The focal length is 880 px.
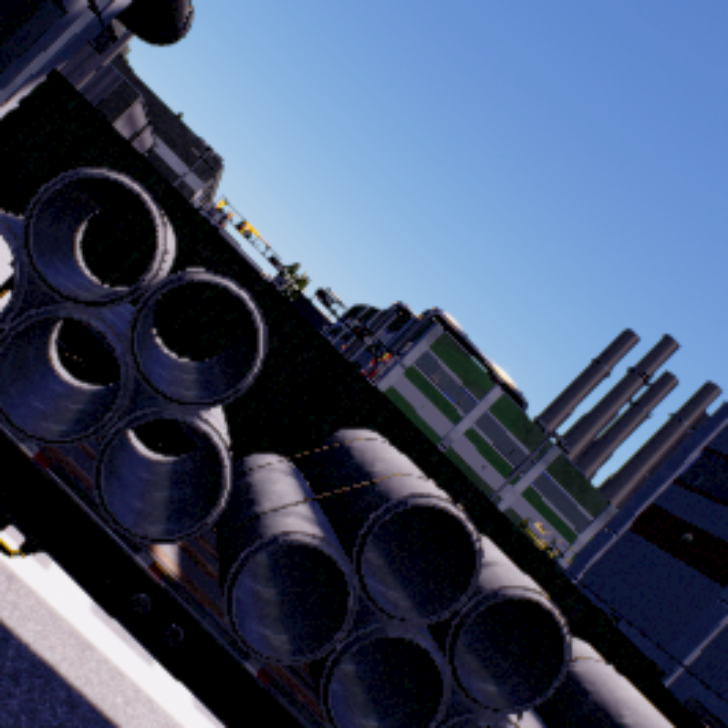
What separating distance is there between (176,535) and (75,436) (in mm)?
873

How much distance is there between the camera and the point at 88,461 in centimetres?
605

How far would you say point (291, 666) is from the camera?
20.6ft

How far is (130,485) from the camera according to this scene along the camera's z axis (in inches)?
245

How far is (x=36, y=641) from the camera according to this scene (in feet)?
23.4

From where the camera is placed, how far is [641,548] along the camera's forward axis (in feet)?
119

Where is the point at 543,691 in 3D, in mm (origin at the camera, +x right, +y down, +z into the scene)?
(1163, 2141, 6087)

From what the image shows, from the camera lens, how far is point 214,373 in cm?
651

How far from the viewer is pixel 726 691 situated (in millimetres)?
28081

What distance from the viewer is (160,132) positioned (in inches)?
2891

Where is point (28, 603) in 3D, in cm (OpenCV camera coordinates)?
(-290, 203, 753)

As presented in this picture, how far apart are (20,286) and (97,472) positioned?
123 centimetres

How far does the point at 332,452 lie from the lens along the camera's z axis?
7459mm

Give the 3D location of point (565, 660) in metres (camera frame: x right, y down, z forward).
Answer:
(1.30, 1.93, 6.06)
